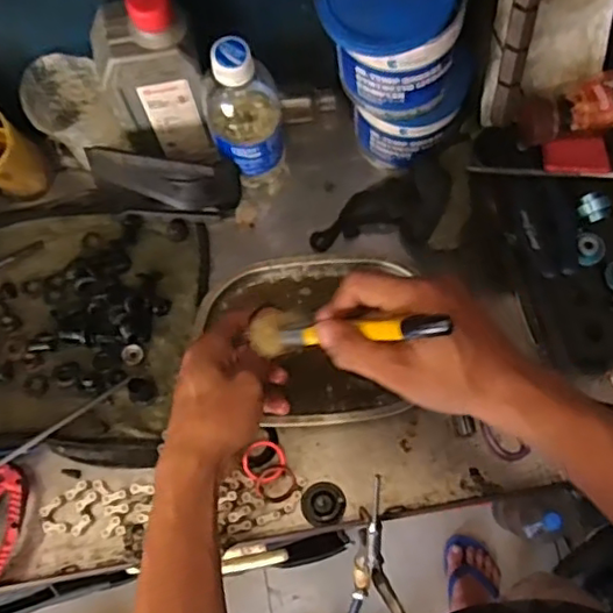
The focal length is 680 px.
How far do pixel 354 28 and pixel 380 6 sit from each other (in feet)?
0.08

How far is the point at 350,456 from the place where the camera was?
59.5 centimetres

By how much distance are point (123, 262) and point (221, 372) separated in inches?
8.58

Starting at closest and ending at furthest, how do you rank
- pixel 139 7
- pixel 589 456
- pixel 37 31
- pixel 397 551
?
pixel 589 456 < pixel 139 7 < pixel 37 31 < pixel 397 551

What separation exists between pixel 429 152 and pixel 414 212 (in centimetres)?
5.4

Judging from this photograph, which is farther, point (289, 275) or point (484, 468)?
point (289, 275)

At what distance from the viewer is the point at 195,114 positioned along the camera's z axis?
629 millimetres

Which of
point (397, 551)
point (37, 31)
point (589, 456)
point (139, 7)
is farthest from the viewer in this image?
point (397, 551)

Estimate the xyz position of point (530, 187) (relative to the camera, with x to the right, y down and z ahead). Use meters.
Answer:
(0.199, -0.100, 0.599)

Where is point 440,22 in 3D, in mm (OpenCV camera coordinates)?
(100, -200, 515)

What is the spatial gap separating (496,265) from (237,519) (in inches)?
13.03

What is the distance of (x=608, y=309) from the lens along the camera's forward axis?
564 mm

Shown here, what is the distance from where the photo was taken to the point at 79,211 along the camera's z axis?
701 millimetres

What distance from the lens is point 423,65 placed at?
21.06 inches

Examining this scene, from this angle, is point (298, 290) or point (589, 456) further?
point (298, 290)

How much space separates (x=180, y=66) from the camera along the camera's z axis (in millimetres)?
570

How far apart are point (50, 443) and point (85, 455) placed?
3.0cm

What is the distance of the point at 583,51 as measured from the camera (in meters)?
0.60

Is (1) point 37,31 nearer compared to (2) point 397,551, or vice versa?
(1) point 37,31

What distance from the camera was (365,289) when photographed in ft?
1.42

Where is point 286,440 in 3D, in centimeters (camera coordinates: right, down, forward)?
(-1.5, 12.3, 60.5)

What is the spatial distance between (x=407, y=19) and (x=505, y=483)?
37.5 centimetres

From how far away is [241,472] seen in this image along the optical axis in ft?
1.91
